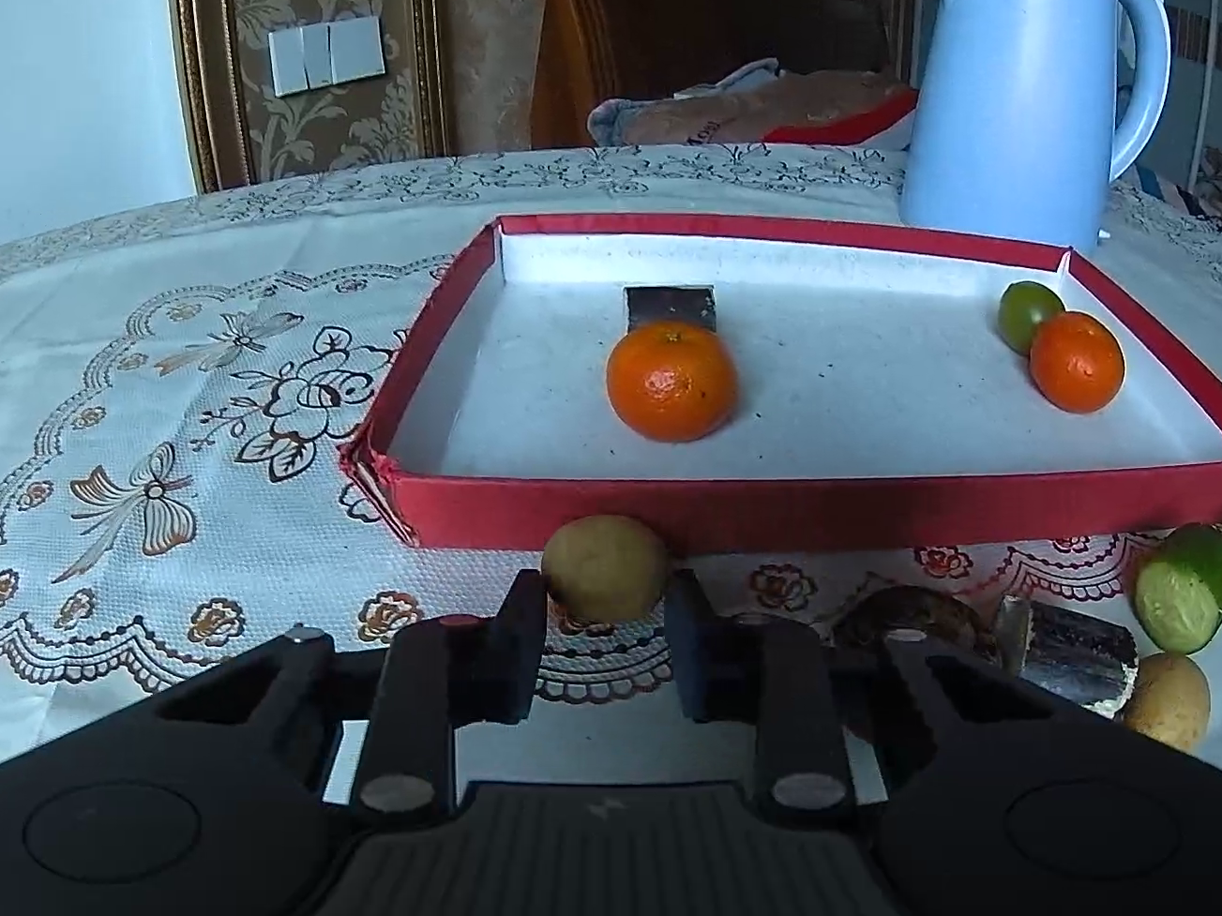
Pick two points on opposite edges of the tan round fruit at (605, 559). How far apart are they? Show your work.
Actual size ≈ 2.6 cm
Edges: (605, 515), (605, 624)
Size in the image = 624 - 515 = 109 px
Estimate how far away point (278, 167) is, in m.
0.818
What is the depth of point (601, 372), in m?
0.272
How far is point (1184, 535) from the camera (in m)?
0.150
